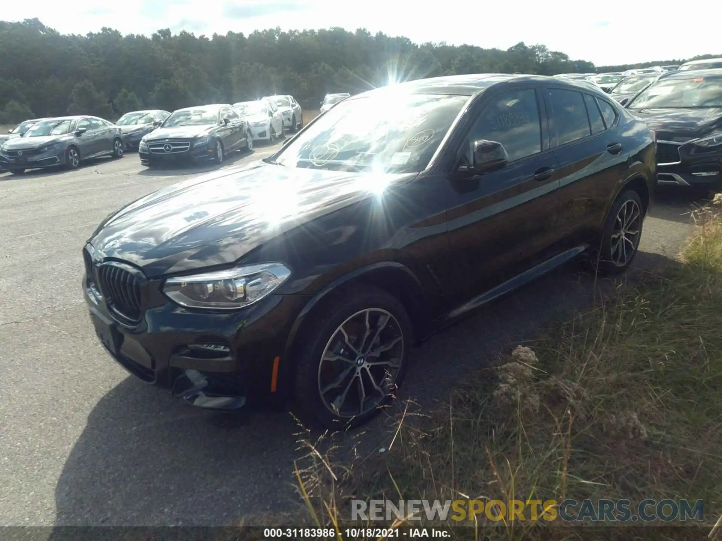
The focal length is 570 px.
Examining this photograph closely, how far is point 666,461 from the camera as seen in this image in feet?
8.88

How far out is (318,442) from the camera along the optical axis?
9.76 feet

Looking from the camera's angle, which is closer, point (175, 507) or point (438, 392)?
point (175, 507)

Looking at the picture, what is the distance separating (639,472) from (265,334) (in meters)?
1.86

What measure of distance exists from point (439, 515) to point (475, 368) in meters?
1.49

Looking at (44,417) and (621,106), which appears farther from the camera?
(621,106)

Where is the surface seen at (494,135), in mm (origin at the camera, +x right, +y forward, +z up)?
(887, 3803, 902)

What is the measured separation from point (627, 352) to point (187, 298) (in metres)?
2.69

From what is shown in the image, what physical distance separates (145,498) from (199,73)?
5214 centimetres

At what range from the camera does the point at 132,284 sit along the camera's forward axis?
113 inches

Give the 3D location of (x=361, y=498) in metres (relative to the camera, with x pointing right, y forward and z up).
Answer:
(0.00, 2.59, -1.03)

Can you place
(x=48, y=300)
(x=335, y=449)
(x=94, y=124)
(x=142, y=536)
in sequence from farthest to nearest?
(x=94, y=124) → (x=48, y=300) → (x=335, y=449) → (x=142, y=536)

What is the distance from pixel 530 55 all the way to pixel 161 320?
72485 millimetres

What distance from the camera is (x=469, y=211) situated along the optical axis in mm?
3527

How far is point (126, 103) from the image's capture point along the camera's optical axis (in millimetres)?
43250

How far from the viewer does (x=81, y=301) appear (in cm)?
520

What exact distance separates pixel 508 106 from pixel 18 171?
53.9ft

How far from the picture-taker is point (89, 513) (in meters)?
2.63

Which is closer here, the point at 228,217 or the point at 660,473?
the point at 660,473

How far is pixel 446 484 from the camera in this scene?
2555 mm

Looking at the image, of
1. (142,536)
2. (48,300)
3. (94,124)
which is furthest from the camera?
(94,124)

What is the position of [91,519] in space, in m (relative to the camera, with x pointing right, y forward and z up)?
(-1.23, 2.60, -1.13)

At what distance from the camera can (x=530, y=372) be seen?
3070 millimetres
